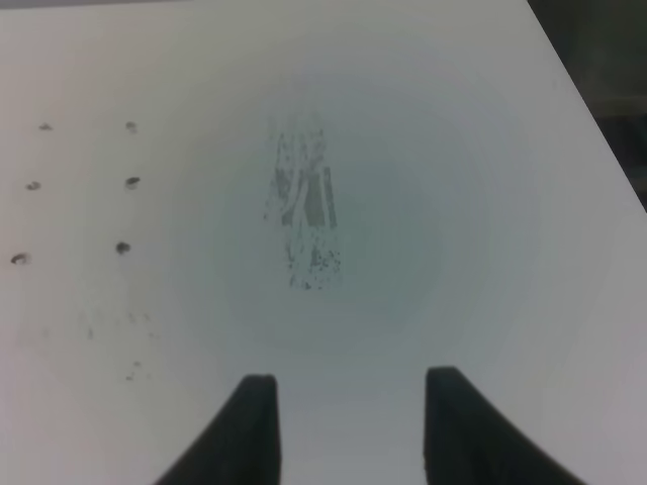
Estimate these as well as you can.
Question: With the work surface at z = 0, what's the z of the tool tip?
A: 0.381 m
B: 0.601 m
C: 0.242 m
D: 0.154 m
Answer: C: 0.242 m

